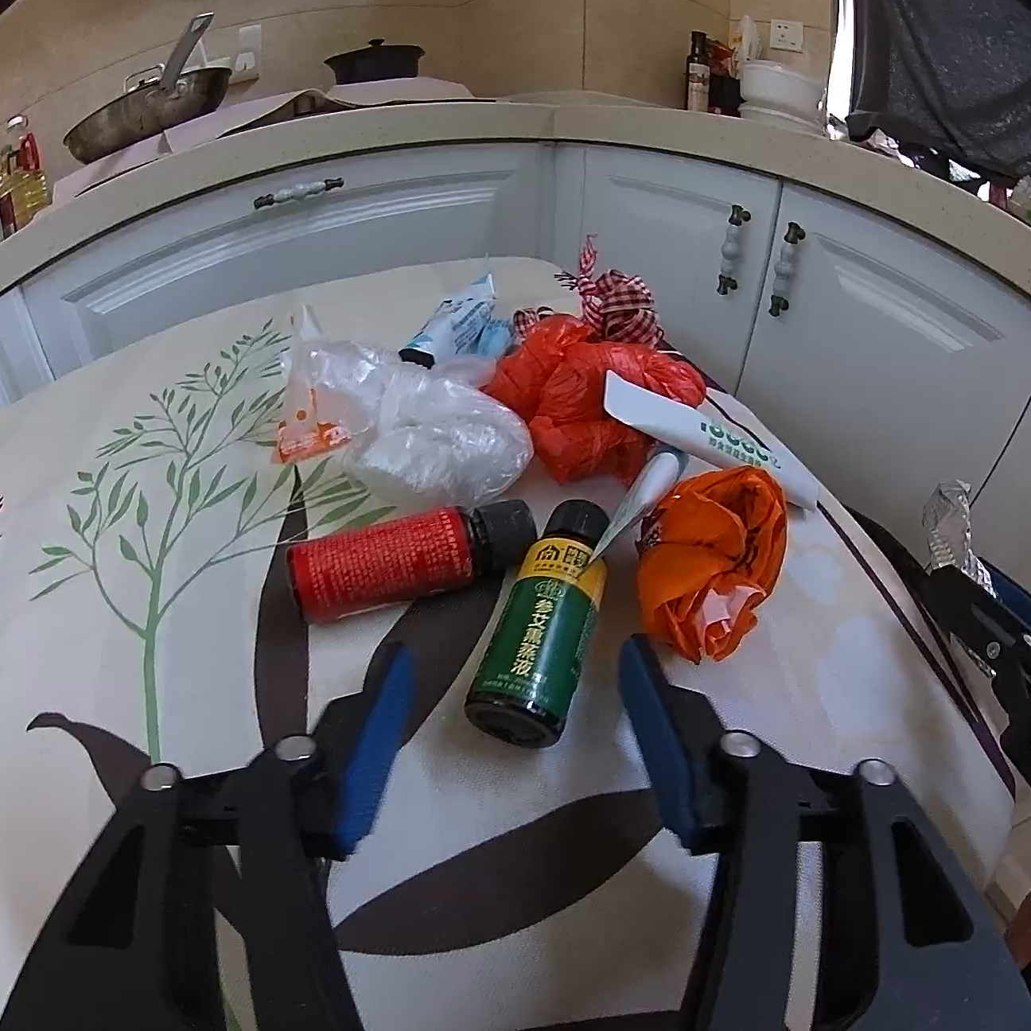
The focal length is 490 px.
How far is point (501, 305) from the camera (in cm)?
30.8
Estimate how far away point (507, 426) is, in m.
0.16
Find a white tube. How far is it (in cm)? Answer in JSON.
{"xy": [709, 439], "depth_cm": 15.1}
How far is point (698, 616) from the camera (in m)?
0.11
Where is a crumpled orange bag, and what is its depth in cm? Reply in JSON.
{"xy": [713, 554], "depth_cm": 11.8}
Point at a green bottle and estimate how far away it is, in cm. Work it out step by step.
Location: (538, 634)
Edge pixels: (505, 605), (590, 639)
Size in the image = √((590 - 505)² + (639 - 605)²) = 92 px
True size ≈ 2.2 cm
Distance = focal length × true size / size in the image = 490 × 2.2 / 92 = 11.7 cm
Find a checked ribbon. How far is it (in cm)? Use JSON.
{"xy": [613, 296], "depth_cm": 17.5}
